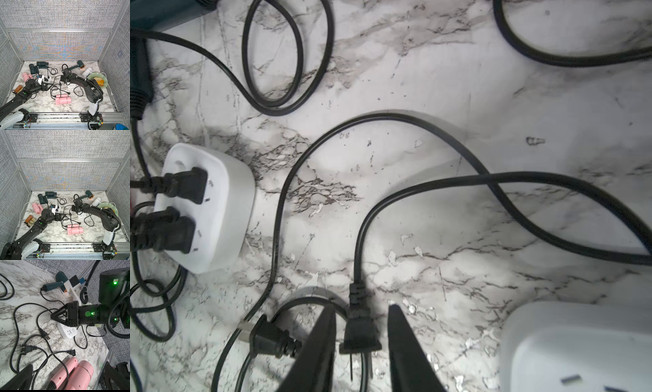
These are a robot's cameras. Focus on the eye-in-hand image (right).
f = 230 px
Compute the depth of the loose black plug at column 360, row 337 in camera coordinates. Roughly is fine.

15 centimeters

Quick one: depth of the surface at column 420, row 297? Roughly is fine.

16 centimeters

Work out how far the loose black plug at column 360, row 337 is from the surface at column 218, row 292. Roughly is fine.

16 centimeters

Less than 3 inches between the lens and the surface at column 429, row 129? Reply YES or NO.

NO

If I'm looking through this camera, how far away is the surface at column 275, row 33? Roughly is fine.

20 centimeters

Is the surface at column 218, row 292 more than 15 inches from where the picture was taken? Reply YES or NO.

NO

